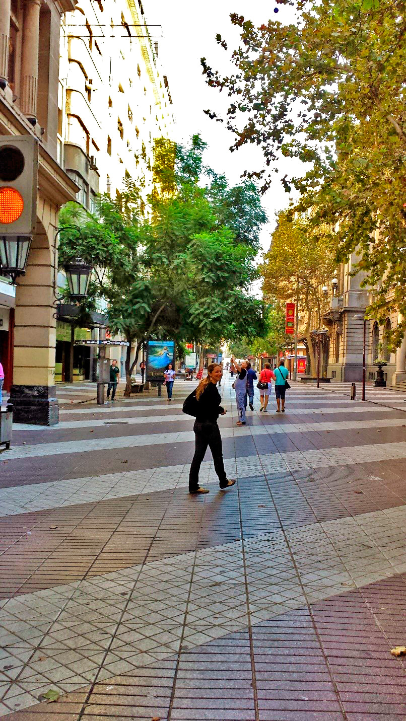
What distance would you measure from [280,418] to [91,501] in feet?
40.4

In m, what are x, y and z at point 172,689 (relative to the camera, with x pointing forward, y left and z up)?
(3.31, 0.15, -1.62)

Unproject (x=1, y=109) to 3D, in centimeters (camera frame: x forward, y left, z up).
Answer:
(1197, 360, 448)

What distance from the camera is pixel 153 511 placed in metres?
7.16

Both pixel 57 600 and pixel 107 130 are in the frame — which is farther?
pixel 107 130

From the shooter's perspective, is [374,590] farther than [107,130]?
No

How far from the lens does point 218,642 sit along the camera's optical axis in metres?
3.88

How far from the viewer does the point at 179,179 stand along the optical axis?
34.6 meters

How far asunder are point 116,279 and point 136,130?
103 ft

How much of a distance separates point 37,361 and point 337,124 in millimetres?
8452

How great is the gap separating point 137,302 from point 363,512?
1926 centimetres

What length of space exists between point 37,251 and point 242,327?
13.6 m

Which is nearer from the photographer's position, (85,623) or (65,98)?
(85,623)

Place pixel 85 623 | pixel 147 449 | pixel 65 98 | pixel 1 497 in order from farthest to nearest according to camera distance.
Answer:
pixel 65 98 > pixel 147 449 > pixel 1 497 > pixel 85 623

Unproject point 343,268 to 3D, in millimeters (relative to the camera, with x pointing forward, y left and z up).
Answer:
(54344, -11405, 7488)

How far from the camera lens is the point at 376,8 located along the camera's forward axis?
475 centimetres

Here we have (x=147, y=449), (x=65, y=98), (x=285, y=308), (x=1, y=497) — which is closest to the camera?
(x=1, y=497)

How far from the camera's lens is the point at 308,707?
3.16 m

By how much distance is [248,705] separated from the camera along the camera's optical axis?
318 centimetres

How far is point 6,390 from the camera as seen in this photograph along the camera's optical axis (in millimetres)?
19562

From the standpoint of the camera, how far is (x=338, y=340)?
182 feet

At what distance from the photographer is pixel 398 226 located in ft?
46.3

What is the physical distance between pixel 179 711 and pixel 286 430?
12.9 metres
